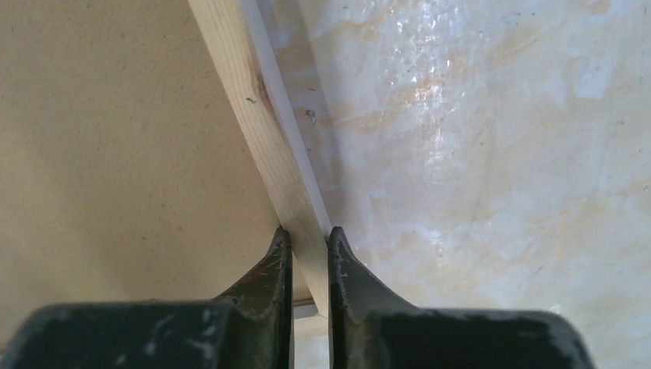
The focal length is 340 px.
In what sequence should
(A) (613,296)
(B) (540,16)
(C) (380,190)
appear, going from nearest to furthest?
(B) (540,16), (C) (380,190), (A) (613,296)

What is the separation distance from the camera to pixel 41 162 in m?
0.148

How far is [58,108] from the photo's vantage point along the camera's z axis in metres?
0.135

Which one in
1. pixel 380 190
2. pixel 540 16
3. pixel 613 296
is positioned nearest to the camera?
pixel 540 16

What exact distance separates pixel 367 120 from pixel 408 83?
0.068 ft

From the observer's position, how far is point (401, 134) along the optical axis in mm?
137

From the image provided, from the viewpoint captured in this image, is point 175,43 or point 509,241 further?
point 509,241

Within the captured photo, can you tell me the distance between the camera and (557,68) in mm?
122

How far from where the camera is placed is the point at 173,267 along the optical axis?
0.569 feet

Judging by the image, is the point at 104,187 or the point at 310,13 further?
the point at 104,187

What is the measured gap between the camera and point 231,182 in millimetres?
148

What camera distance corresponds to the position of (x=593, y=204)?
0.149m

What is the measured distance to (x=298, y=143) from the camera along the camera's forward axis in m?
0.133

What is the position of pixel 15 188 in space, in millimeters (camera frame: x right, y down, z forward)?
(-146, 2, 156)

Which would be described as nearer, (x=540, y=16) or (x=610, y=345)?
(x=540, y=16)

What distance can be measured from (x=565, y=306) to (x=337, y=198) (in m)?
0.140

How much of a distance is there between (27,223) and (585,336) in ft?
1.006

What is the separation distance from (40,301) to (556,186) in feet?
0.916

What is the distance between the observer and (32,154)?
147 millimetres

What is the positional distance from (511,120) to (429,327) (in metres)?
0.124

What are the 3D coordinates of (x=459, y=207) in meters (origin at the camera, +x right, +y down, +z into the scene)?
(0.061, 0.010, 0.152)

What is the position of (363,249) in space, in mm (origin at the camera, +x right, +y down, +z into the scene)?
(19, 32, 166)

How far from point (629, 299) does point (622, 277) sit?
0.061 ft
